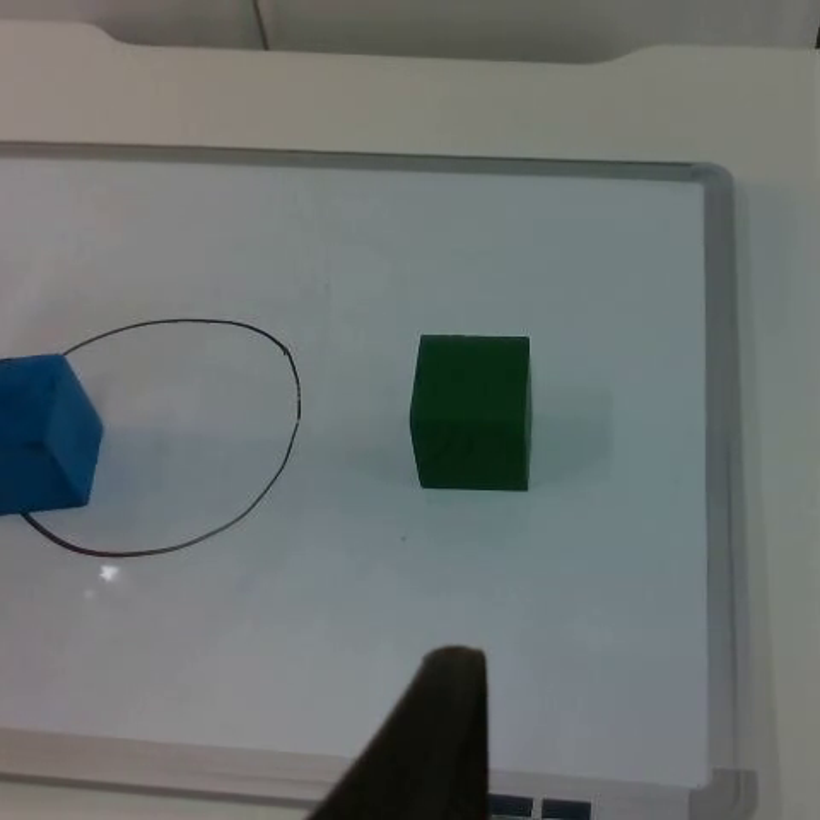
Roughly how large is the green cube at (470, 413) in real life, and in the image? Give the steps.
Real size ≈ 6.9 cm
Endpoints: (470, 335), (470, 489)
Size in pixels = 489 - 335 = 154 px
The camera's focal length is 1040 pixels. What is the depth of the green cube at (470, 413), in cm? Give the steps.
Depth = focal length · real size / size in pixels = 1040 · 6.9 / 154 = 46.6 cm
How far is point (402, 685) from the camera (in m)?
0.409
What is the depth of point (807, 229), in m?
0.578
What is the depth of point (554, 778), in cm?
38.2
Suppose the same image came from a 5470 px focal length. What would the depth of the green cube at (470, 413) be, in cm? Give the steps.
Depth = focal length · real size / size in pixels = 5470 · 6.9 / 154 = 245.1 cm
